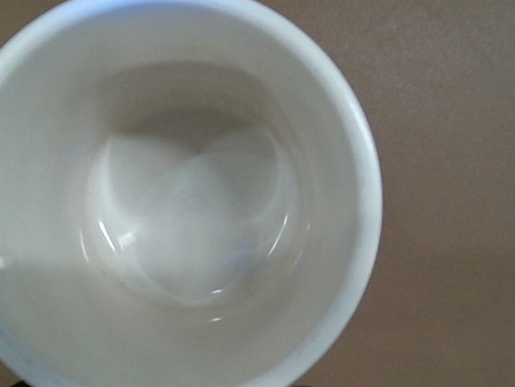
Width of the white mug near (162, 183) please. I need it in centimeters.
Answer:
9.4 centimetres
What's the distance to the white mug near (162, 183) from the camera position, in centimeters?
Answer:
18.2 centimetres
